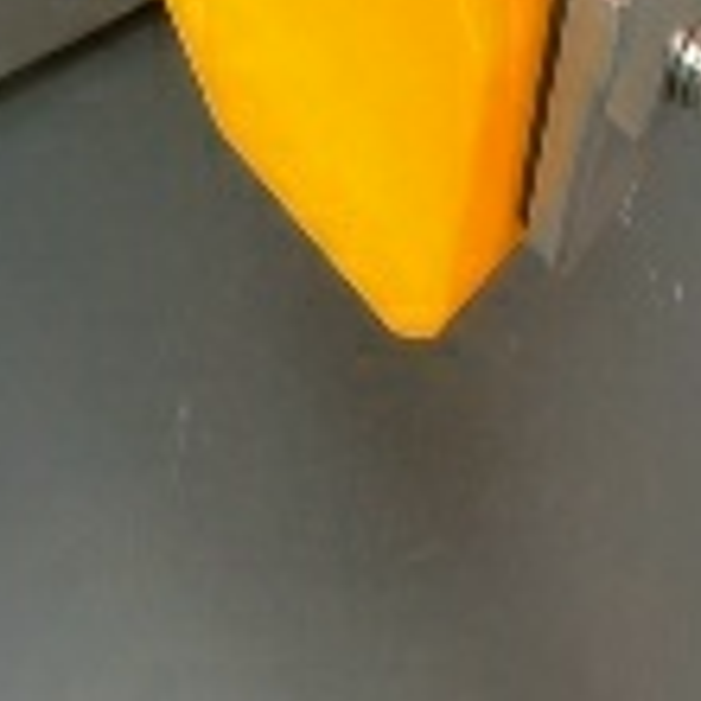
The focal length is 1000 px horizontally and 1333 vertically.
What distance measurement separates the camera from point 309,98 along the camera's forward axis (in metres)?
0.138

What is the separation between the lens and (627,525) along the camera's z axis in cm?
23.2

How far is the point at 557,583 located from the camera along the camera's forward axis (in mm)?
226

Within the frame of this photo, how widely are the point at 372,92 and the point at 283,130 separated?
0.88 inches

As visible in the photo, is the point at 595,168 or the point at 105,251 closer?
the point at 595,168

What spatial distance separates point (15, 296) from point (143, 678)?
8.0 centimetres

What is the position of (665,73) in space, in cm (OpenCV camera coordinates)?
(3.6, -2.4, 11.3)

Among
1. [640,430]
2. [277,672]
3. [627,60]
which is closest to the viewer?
[627,60]

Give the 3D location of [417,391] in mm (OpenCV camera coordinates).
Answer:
(16, 7, 242)

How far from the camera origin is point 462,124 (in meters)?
0.122

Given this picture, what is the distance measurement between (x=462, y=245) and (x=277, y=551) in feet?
0.343

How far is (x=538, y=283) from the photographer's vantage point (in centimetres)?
25.4

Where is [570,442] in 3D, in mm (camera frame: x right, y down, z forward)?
(52, 16, 239)

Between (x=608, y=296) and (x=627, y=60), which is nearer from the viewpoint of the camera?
(x=627, y=60)

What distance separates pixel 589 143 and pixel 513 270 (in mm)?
135

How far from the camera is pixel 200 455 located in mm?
233

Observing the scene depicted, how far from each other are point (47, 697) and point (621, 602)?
124 millimetres

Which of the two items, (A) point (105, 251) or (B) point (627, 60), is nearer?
(B) point (627, 60)

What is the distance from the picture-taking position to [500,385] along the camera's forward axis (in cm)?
24.3

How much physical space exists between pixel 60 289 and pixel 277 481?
0.219 ft

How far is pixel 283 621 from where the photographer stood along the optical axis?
220 millimetres

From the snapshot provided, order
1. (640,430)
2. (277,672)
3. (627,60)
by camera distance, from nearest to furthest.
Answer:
(627,60) → (277,672) → (640,430)

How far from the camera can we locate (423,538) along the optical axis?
8.99 inches
